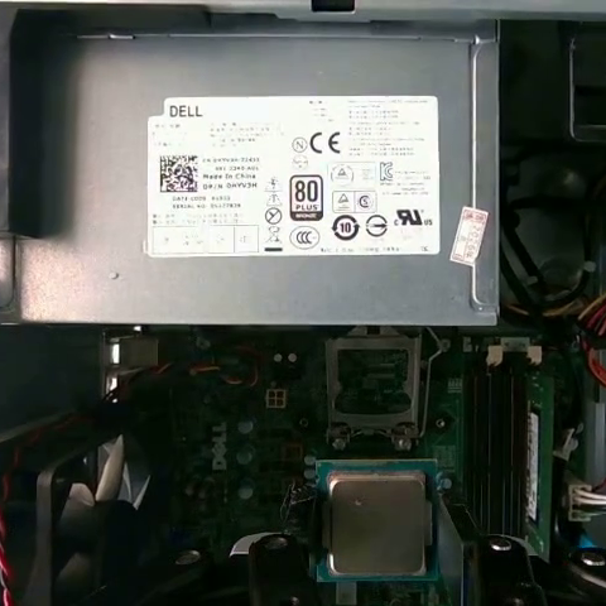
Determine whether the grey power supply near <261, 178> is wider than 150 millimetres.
Nope
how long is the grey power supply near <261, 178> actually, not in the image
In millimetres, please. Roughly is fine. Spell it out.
One hundred twenty-one millimetres
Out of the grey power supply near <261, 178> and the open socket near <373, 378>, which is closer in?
The grey power supply
